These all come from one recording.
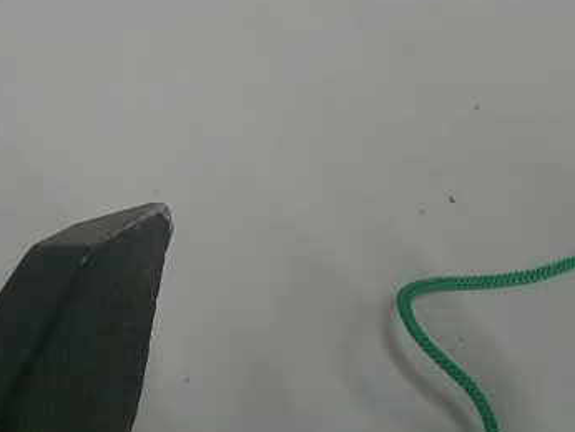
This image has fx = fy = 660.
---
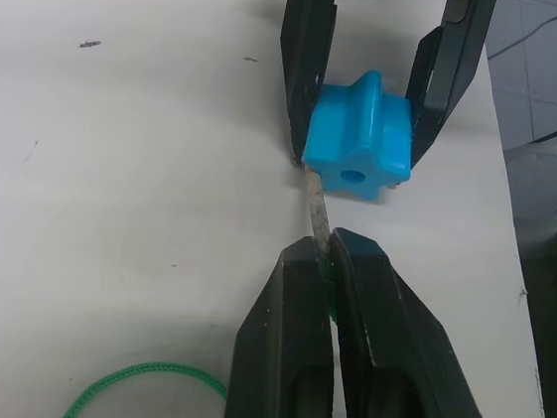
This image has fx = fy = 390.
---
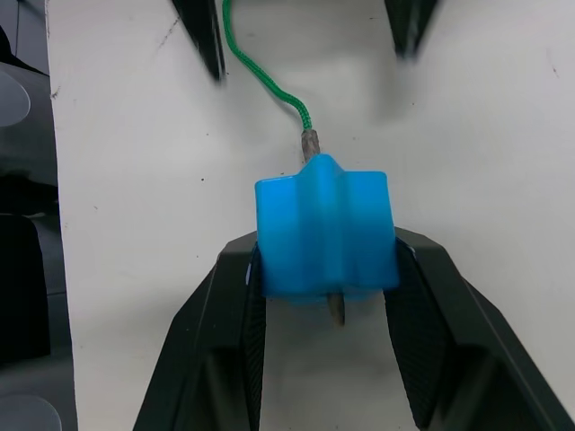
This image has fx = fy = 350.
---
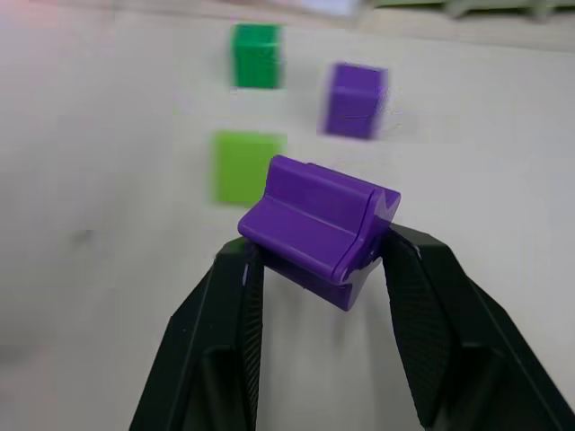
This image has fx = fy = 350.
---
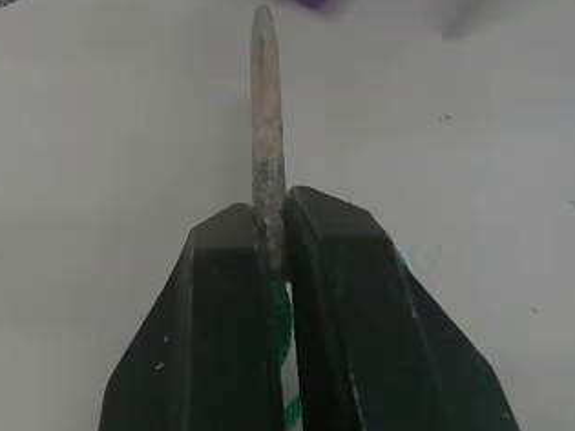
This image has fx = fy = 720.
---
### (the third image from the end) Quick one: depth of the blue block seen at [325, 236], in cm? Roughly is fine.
7 centimetres

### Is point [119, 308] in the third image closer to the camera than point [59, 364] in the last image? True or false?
True

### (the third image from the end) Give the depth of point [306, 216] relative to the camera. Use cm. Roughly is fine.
8 centimetres

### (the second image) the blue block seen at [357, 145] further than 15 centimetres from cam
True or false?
False

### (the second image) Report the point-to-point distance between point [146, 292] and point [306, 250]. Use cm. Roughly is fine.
6 centimetres

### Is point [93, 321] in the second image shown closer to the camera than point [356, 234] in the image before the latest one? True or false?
False

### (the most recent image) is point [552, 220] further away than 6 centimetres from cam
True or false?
True

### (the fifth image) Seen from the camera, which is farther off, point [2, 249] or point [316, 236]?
Point [2, 249]

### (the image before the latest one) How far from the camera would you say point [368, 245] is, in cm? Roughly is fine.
8 centimetres

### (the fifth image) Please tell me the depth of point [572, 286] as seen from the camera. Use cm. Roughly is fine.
13 centimetres

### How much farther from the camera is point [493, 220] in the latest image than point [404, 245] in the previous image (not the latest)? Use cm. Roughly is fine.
5 centimetres

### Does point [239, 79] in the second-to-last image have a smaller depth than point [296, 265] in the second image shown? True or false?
False

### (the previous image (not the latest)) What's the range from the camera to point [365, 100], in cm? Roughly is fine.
18 centimetres

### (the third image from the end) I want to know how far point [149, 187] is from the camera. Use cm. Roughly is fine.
11 centimetres

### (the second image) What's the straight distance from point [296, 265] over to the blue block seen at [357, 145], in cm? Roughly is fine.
5 centimetres

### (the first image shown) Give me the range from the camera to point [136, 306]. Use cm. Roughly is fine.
9 centimetres

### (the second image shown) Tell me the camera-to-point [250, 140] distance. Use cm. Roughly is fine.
14 centimetres

